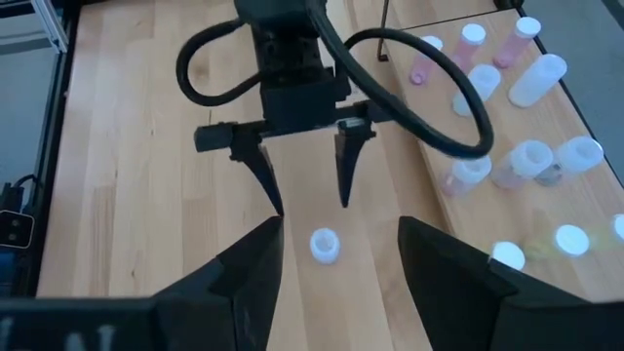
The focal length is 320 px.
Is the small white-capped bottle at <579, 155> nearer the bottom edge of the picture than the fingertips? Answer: No.
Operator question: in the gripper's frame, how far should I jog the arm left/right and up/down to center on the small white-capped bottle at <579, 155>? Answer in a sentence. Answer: The in-plane displacement from the gripper axis to the small white-capped bottle at <579, 155> amounts to 25.3 centimetres right and 3.7 centimetres down.
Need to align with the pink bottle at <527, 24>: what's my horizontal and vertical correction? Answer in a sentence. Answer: The in-plane displacement between the gripper axis and the pink bottle at <527, 24> amounts to 24.4 centimetres right and 8.8 centimetres up.
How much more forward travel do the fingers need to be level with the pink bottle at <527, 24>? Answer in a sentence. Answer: Looking down the gripper's axis, the fingertips are behind the pink bottle at <527, 24> by 30.8 centimetres.
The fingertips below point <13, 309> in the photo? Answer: No.
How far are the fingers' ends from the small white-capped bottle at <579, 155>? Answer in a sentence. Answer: Measured at the fingertips, my distance to the small white-capped bottle at <579, 155> is 32.3 centimetres.
